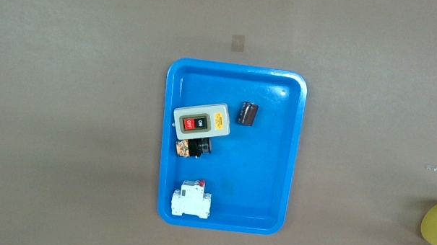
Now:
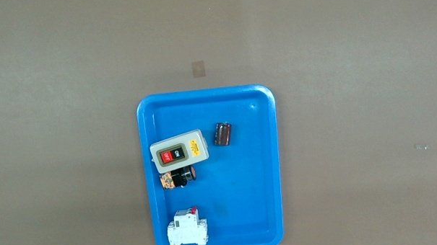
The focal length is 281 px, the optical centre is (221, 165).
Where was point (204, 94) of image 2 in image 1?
[239, 69]
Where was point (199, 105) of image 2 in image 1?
[230, 80]
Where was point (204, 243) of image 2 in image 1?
[206, 217]
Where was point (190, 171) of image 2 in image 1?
[207, 144]
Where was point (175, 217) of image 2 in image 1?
[183, 186]
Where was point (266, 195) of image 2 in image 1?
[274, 183]
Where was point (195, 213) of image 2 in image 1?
[203, 186]
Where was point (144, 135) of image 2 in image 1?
[169, 98]
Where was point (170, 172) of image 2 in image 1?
[188, 140]
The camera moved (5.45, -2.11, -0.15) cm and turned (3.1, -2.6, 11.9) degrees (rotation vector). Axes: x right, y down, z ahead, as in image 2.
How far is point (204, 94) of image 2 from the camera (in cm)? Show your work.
Match in image 1: (239, 69)
Lens distortion: small
Corrected for the turn = (239, 69) rotated by (-3.1, 2.6, -11.9) degrees = (233, 82)
Parallax in x = 233 - 204 = 29 px
Pixels from centre = 233 - 221 = 12 px
Depth = (focal length × move right - pixels from centre × move ahead) / parallax = (281 × 5.45 - 12 × (-0.15)) / 29 = (1531.45 - (-1.8)) / 29 = 1533.25 / 29 = 52.9 cm
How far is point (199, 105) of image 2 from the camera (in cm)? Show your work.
Match in image 1: (230, 80)
Lens distortion: small
Corrected for the turn = (230, 80) rotated by (-3.1, 2.6, -11.9) degrees = (227, 95)
Parallax in x = 227 - 199 = 28 px
Pixels from centre = 227 - 221 = 6 px
Depth = (focal length × move right - pixels from centre × move ahead) / parallax = (281 × 5.45 - 6 × (-0.15)) / 28 = (1531.45 - (-0.9)) / 28 = 1532.35 / 28 = 54.7 cm
